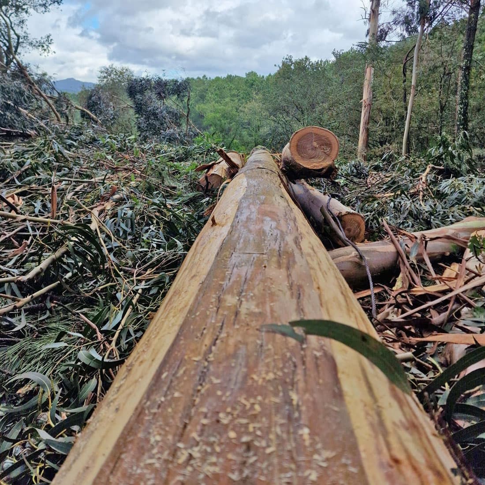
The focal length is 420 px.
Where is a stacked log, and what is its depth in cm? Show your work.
Location: (310, 154)
Opposite edges: (281, 170), (337, 138)
Apparent size = sqrt((337 - 281)**2 + (170 - 138)**2) = 64 px
Real size ~ 56.0 cm
Distance from the camera = focal length * real size / apparent size = 420 * 56.0 / 64 = 367.5 cm
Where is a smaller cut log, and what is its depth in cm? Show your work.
Location: (336, 207)
Opposite edges: (289, 185), (363, 238)
Apparent size = sqrt((363 - 289)**2 + (238 - 185)**2) = 91 px
Real size ~ 74.3 cm
Distance from the camera = focal length * real size / apparent size = 420 * 74.3 / 91 = 342.9 cm
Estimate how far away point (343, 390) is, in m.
1.389
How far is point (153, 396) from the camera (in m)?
1.412
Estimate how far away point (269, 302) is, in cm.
162.6
